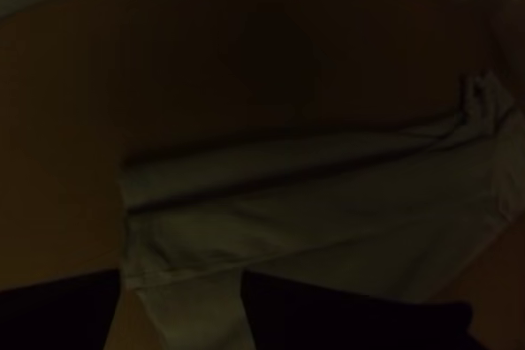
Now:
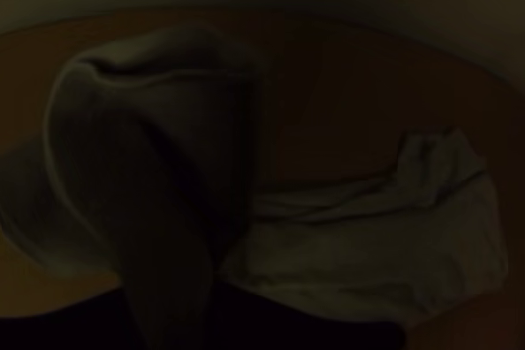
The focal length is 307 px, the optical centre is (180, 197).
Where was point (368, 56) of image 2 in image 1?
out of view
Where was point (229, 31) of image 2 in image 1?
[101, 10]
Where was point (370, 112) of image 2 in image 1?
[304, 64]
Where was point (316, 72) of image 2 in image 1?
[221, 29]
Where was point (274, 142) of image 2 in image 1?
[174, 138]
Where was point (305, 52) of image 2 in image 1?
[203, 9]
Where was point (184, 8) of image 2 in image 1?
[47, 0]
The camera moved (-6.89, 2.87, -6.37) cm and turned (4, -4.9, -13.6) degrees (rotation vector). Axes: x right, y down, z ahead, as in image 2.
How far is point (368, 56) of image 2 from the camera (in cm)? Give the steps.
Same point in image 1: out of view, so can't triangulate
Estimated depth ≈ 32.4 cm
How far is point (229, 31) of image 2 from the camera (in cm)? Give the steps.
Same point in image 1: (101, 10)
Lens distortion: too large to triangulate
Estimated depth ≈ 31.8 cm
